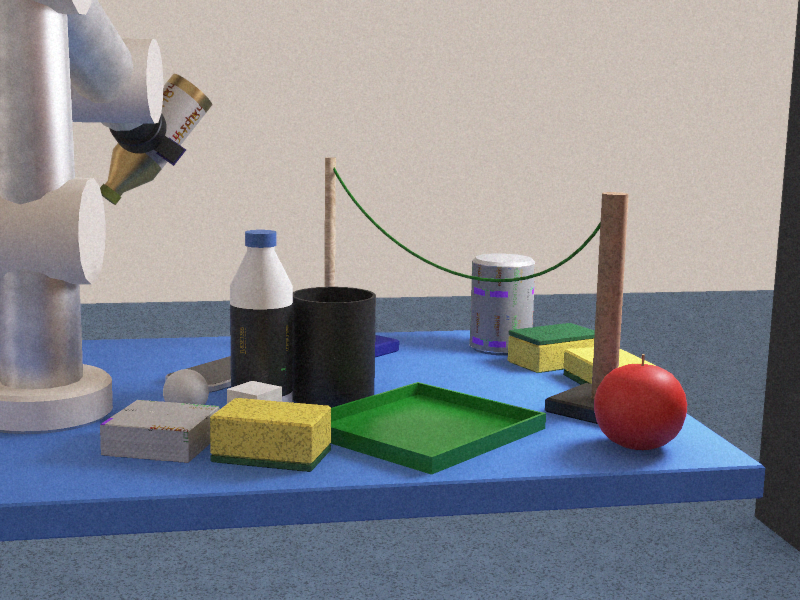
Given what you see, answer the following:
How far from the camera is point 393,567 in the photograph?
103.05 inches

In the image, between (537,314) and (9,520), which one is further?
(537,314)

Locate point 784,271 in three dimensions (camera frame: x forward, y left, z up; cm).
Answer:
(278.1, -94.6, 7.0)

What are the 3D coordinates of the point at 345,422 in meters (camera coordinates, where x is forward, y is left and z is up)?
(1.048, 0.051, -0.114)

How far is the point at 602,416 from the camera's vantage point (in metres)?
0.98

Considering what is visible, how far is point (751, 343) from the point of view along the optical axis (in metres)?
4.89

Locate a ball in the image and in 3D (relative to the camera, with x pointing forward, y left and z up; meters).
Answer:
[186, 388], at (1.051, 0.199, -0.082)

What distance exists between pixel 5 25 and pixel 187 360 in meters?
0.45

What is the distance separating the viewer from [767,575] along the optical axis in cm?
261.1

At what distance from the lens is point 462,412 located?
1085mm

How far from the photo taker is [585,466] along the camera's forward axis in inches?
37.42

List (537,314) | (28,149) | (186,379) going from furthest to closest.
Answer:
(537,314)
(186,379)
(28,149)

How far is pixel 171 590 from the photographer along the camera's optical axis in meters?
2.48

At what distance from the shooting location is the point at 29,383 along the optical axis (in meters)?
1.02

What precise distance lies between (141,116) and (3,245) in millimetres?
343

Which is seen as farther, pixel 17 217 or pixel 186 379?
pixel 186 379

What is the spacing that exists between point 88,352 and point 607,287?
60.5 centimetres

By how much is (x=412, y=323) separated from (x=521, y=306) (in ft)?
12.65
